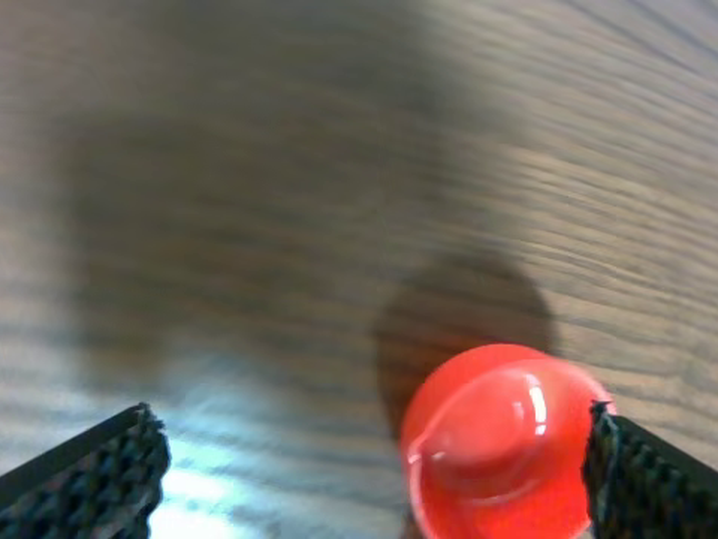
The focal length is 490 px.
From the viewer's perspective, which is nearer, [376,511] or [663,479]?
[663,479]

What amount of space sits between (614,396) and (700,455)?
0.054 metres

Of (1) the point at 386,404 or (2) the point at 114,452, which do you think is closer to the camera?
(2) the point at 114,452

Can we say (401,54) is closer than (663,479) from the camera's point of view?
No

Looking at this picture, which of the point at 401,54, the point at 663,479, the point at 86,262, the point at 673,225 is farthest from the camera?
the point at 673,225

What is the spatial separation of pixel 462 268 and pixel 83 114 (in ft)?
0.406

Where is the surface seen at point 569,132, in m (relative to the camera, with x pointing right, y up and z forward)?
(0.078, 0.051, 0.175)

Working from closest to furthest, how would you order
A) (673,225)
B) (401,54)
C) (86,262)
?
(86,262) → (401,54) → (673,225)

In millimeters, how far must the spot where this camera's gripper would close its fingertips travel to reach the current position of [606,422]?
47

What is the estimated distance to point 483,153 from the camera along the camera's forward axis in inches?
6.59

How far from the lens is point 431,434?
15.9cm

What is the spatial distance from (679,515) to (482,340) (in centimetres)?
9.8

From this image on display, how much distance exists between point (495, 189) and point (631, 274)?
67 mm

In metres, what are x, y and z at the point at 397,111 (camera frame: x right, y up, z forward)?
(0.013, 0.052, 0.160)

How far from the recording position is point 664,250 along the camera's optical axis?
18.7 centimetres

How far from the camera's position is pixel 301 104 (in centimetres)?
15.2

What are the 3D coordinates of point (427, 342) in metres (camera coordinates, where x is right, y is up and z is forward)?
(0.023, -0.025, 0.164)

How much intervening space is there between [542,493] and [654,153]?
0.135 meters

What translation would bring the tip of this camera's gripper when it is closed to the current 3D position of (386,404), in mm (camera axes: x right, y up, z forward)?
(6, -11, 66)

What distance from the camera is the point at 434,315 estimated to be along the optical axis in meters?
0.164

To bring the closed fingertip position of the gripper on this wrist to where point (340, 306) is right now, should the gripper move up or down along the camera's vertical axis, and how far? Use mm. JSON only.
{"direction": "up", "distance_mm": 22}

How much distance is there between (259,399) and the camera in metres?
0.151

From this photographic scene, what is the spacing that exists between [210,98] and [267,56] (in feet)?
0.071

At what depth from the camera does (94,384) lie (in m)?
0.140

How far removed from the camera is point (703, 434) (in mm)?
195

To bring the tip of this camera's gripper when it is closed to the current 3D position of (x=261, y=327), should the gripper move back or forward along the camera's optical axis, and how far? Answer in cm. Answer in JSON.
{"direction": "forward", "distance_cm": 5.6}

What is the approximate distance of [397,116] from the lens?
0.160m
